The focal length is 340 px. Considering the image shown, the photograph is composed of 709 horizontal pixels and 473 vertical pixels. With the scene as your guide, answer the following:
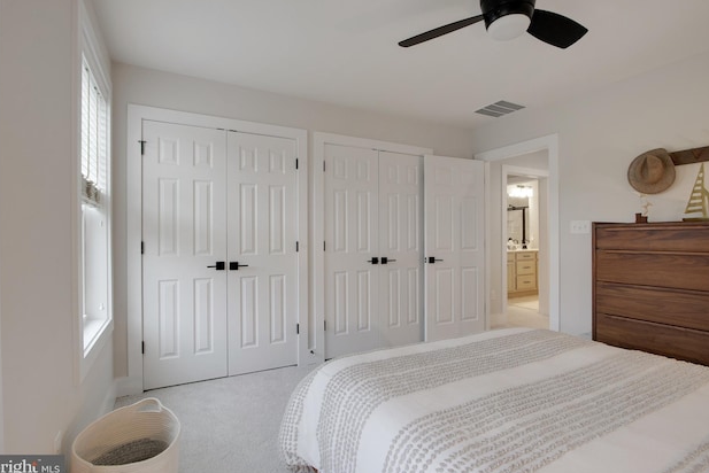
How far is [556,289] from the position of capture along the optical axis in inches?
128

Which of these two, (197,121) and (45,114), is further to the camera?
(197,121)

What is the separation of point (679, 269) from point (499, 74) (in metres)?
1.81

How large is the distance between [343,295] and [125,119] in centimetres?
230

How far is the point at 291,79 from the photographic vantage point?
2.79 meters

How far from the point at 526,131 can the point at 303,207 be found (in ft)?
7.98

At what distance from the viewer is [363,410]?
1181mm

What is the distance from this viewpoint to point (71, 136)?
4.72 feet

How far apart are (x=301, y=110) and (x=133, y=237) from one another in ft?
5.78

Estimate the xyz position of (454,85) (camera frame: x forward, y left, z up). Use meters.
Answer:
(2.92, -0.85, 1.29)

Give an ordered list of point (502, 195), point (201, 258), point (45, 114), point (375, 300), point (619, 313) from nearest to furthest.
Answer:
point (45, 114)
point (619, 313)
point (201, 258)
point (375, 300)
point (502, 195)

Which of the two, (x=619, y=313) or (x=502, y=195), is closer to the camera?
(x=619, y=313)

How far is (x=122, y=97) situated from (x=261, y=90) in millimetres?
1050

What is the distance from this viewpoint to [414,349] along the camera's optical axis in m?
1.71

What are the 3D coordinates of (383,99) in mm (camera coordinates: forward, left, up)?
(3190, -267, 1280)

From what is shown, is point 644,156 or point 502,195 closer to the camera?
point 644,156

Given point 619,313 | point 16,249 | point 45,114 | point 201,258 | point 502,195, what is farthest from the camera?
point 502,195

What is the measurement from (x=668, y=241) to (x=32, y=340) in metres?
3.17

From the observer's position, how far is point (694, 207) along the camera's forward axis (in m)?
2.37

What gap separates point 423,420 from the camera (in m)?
1.04

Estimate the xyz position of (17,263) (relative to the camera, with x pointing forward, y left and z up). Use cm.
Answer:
(104, 103, -8)

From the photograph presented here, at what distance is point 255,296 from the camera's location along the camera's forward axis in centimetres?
297

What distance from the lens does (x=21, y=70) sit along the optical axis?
1048mm
